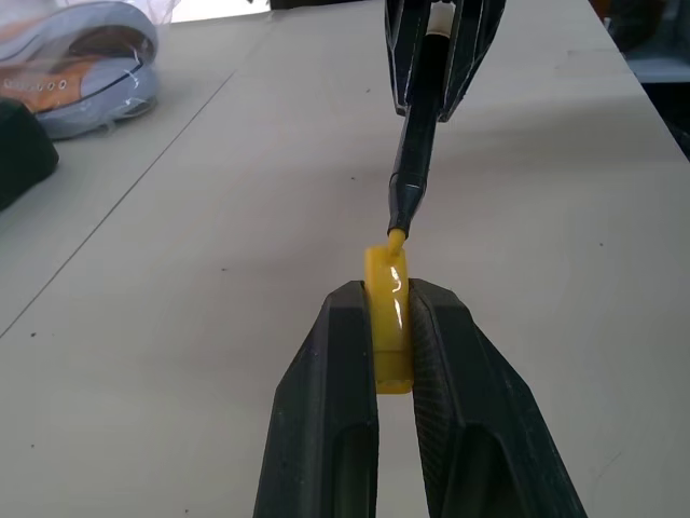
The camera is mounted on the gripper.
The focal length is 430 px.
**Looking at this photo, what's the depth of point (73,253)?**
286 mm

**From where this photo was taken, how far away is point (397,335)?**
89 mm

**Report the depth value at point (432,481).**
69 mm

**What's the distance from my viewpoint to point (618,81)?**
351 mm

**Depth of point (22,89) from the viewer?**
410 mm

**Which has the larger depth value, point (169,113) or point (652,110)?**
point (169,113)

